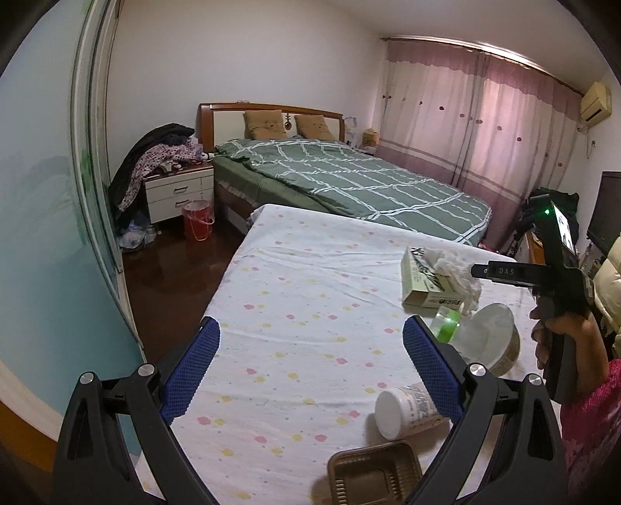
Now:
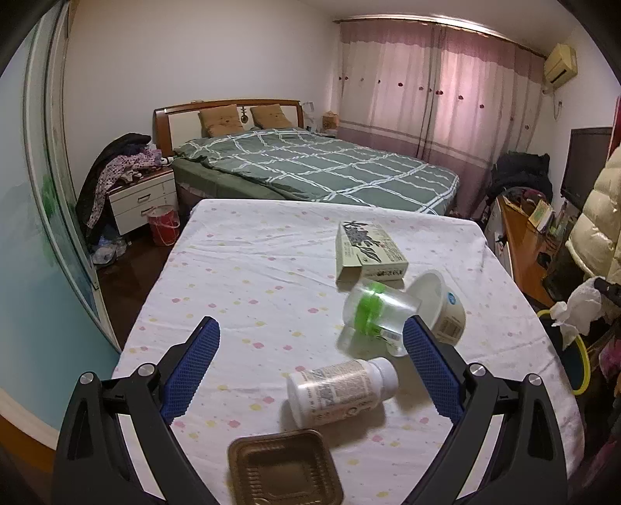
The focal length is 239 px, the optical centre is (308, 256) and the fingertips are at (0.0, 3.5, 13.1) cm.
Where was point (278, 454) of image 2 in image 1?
[365, 465]
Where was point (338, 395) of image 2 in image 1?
[431, 408]
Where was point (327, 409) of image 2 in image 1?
[422, 421]
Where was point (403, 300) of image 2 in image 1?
[474, 329]
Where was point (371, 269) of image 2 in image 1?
[436, 296]
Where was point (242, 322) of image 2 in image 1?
[323, 336]
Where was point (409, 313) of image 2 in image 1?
[479, 340]
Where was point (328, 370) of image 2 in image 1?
[420, 386]
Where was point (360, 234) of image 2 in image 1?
[426, 262]
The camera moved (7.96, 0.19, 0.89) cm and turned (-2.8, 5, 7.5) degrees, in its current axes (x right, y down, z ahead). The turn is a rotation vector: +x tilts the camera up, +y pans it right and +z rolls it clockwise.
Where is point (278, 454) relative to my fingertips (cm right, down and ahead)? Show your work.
In image 1: (365, 465)
Lens distortion: too large to triangulate
Estimated depth ≈ 14.1 cm
Right of the camera ≈ -2.4 cm
Down from the camera ≈ 15.8 cm
Offset = (right, down, depth) − fingertips = (-2.4, 15.8, 14.1) − (0.0, 3.5, 13.1) = (-2.4, 12.3, 1.0) cm
Would the fingertips close on that exact spot? no
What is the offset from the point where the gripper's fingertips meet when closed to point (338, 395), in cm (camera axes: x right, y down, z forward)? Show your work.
In image 1: (431, 408)
Lens distortion: too large to triangulate
Estimated depth ≈ 15.2 cm
Right of the camera ≈ 2.2 cm
Down from the camera ≈ 10.2 cm
Offset = (right, down, depth) − fingertips = (2.2, 10.2, 15.2) − (0.0, 3.5, 13.1) = (2.2, 6.7, 2.1) cm
Would the fingertips close on that exact spot? no
